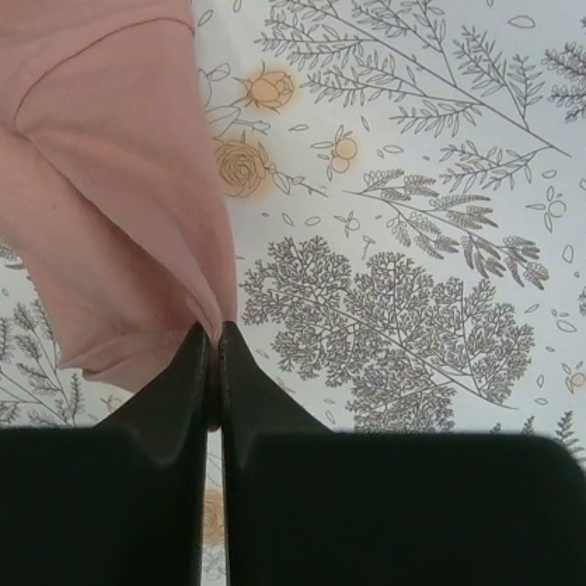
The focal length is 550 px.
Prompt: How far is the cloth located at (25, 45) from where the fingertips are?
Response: Looks like 16.2 centimeters.

